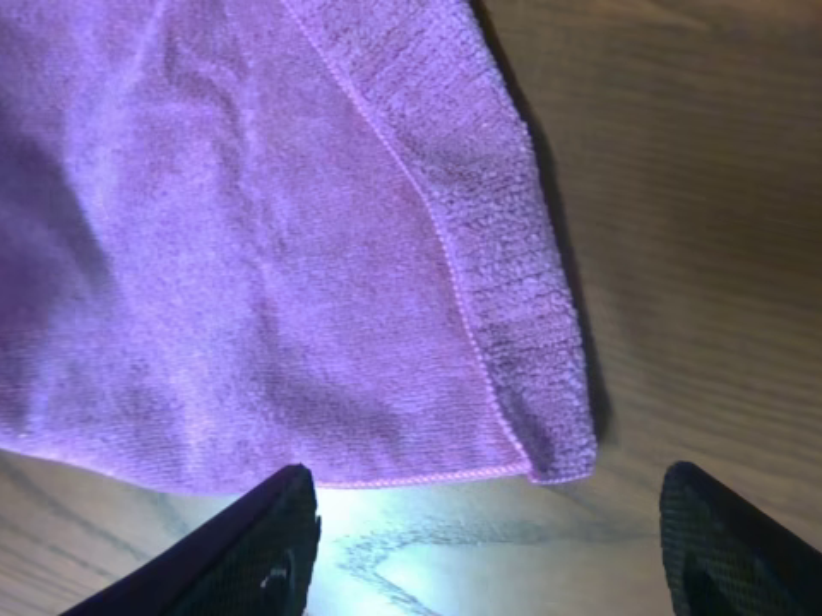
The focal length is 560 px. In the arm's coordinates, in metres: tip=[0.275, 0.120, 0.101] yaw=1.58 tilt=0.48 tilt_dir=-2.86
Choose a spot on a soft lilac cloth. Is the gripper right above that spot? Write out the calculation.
Soft lilac cloth: at (252, 284)
Where the gripper would land: (525, 410)
Error right in the picture ≈ -0.110 m
Error up in the picture ≈ 0.047 m
Picture right, in the arm's axes = (cos(yaw), sin(yaw)) = (cos(1.58), sin(1.58)) = (-0.009, 1.000)
Picture up, in the arm's axes = (-sin(yaw), cos(yaw)) = (-1.000, -0.009)
Move = error right × picture right + error up × picture up = -0.110 × (-0.009, 1.000) + 0.047 × (-1.000, -0.009) = (-0.046, -0.110) m
Target = tip + move = (0.275, 0.120) + (-0.046, -0.110) = (0.229, 0.010) m
Distance to move = √((-0.046)² + (-0.110)²) = 0.119 m
Lined up (within 0.02 m)? 0.119 ≥ 0.02, so no
